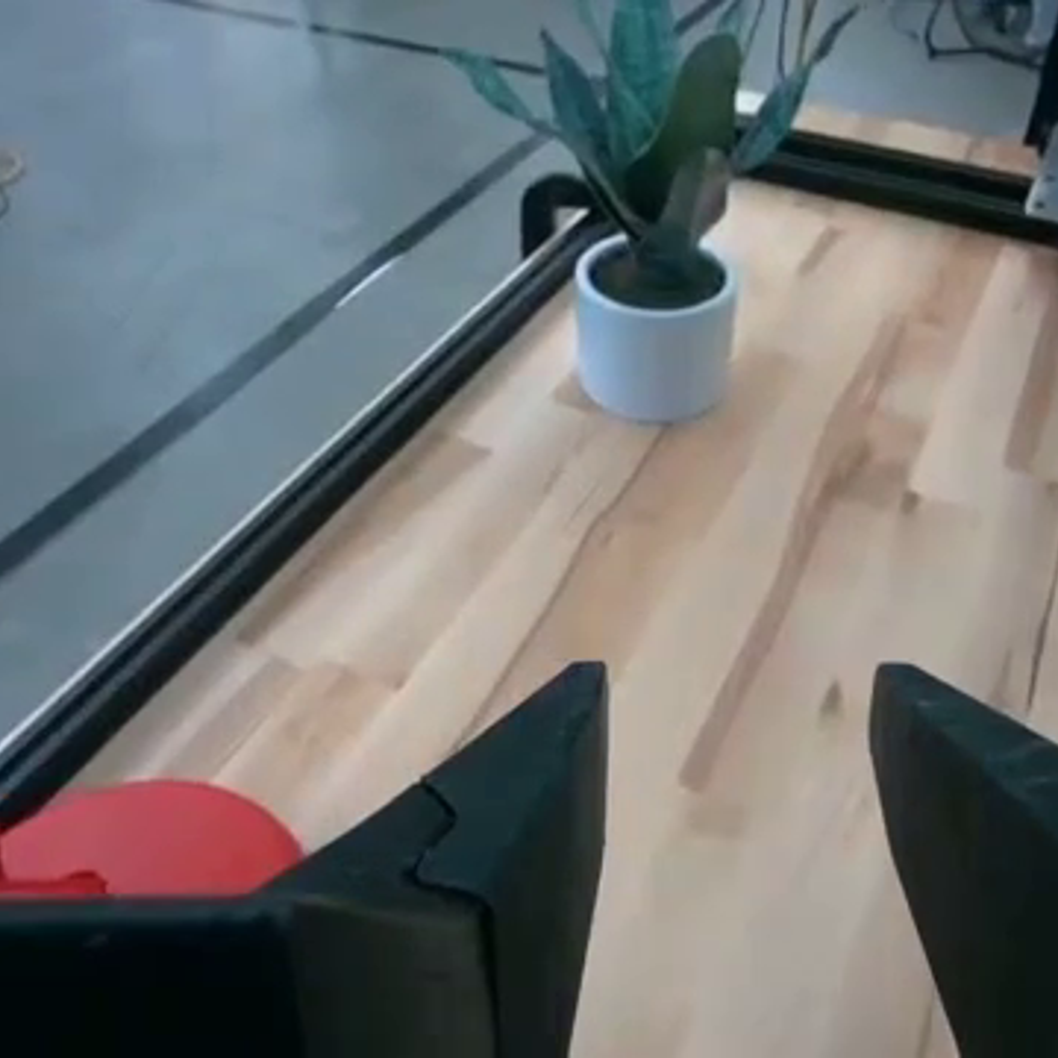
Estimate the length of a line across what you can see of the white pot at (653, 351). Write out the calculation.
Physical span ≈ 8.0 cm
Edge pixels: (577, 329), (733, 329)
Span in pixels = 733 − 577 = 156 px
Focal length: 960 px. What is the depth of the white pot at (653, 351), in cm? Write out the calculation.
Distance = focal length × physical span ÷ span in pixels = 960 × 8.0 ÷ 156 = 49.2 cm
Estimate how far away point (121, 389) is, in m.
1.852
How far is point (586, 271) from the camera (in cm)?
49.4
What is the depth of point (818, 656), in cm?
40.2
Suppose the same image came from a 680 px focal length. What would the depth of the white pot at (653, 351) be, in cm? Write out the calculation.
Distance = focal length × physical span ÷ span in pixels = 680 × 8.0 ÷ 156 = 34.9 cm
